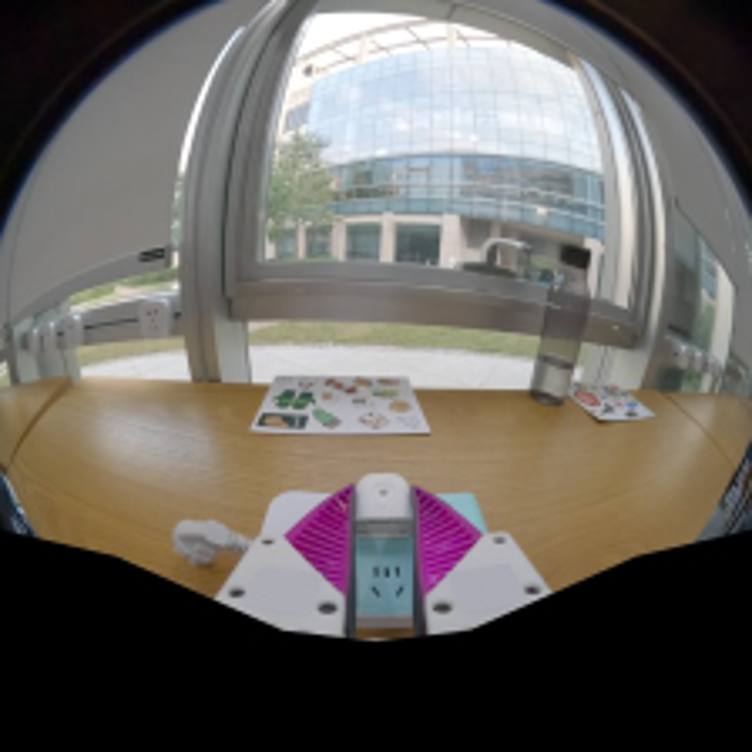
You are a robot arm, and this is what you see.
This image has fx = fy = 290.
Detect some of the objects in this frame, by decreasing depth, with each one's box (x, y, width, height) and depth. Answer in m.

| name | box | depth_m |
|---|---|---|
| small sticker sheet | [571, 383, 84, 40] | 0.412 |
| white plug | [138, 299, 33, 40] | 0.388 |
| small sticker sheet | [252, 376, 178, 60] | 0.375 |
| clear water bottle | [530, 245, 61, 161] | 0.354 |
| white plug | [175, 520, 77, 44] | 0.140 |

